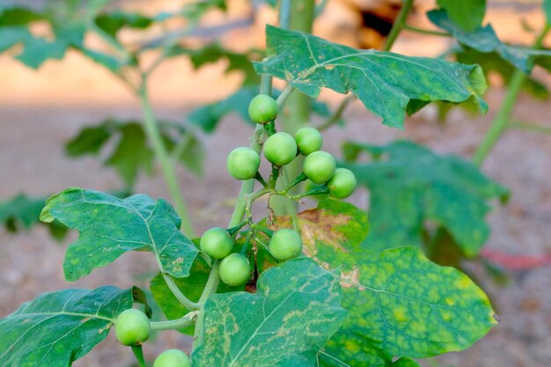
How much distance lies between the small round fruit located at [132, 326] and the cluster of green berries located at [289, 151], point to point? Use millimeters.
About 82 mm.
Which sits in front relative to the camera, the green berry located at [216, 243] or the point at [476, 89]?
The green berry located at [216, 243].
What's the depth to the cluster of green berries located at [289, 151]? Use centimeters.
About 35 cm.
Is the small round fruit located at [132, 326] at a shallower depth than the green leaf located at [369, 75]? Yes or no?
Yes.
